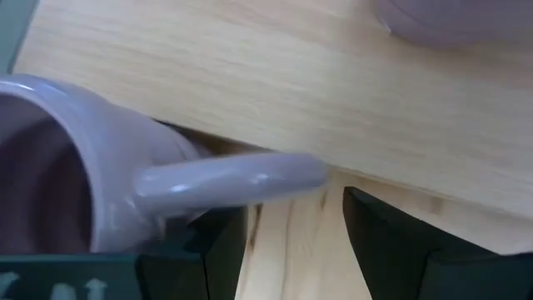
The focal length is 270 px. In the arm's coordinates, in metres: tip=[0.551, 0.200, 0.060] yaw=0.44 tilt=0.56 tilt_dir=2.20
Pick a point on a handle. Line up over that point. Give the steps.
Handle: pixel (180, 188)
Where the gripper would land: (296, 201)
Gap right in the picture ~ -0.024 m
Gap up in the picture ~ 0.001 m
Picture right, in the arm's axes = (cos(yaw), sin(yaw)) = (cos(0.44), sin(0.44)) = (0.905, 0.426)
Picture up, in the arm's axes = (-sin(yaw), cos(yaw)) = (-0.426, 0.905)
Move = gap right * picture right + gap up * picture up = -0.024 * (0.905, 0.426) + 0.001 * (-0.426, 0.905) = (-0.022, -0.009) m
New position = tip + move = (0.551, 0.200) + (-0.022, -0.009) = (0.529, 0.191) m
Length of the move = sqrt((-0.022)**2 + (-0.009)**2) = 0.024 m
Lined up already (within 0.02 m)? 0.024 >= 0.02, so no
